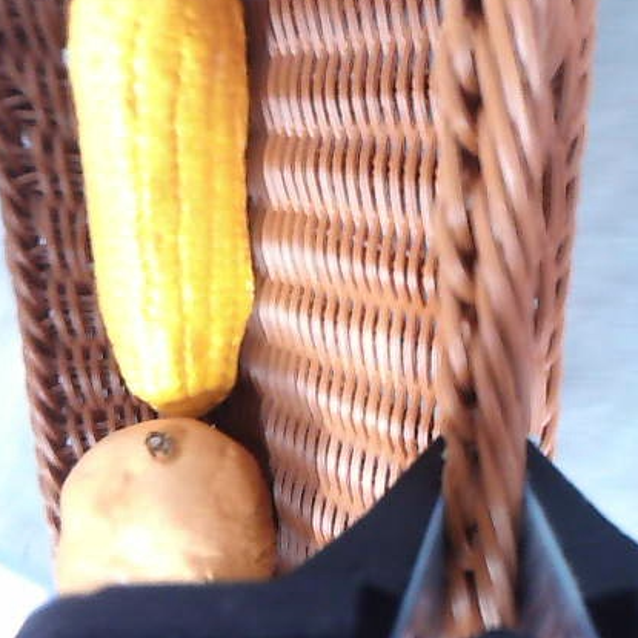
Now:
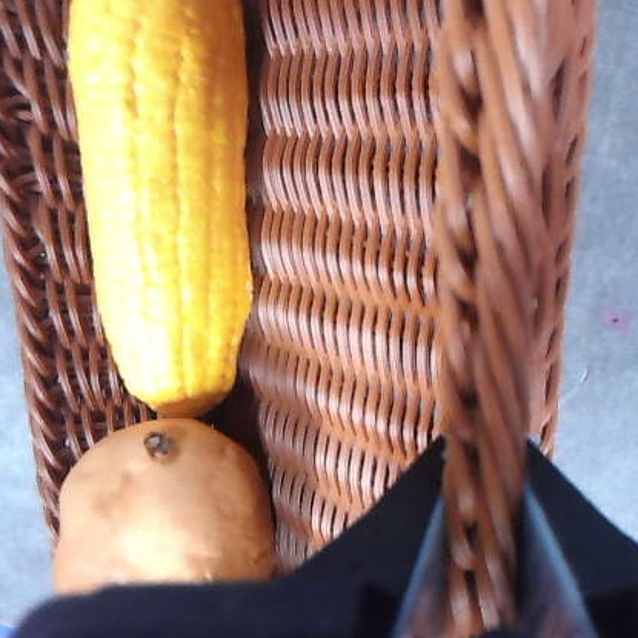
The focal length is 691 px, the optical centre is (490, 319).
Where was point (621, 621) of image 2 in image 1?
on the gripper
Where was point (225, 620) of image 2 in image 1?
on the gripper
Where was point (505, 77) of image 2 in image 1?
moved
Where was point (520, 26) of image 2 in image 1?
moved
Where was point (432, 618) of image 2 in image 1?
on the gripper
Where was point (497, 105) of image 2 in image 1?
moved
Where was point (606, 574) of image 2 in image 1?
on the gripper
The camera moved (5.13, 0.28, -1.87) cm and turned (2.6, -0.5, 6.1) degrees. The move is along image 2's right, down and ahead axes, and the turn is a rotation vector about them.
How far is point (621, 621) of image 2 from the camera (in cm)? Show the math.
Match in image 1: it moves with the camera, so can't triangulate
Depth by eye: about 5.5 cm
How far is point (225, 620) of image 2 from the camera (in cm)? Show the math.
Match in image 1: it moves with the camera, so can't triangulate
Depth by eye: about 5.5 cm
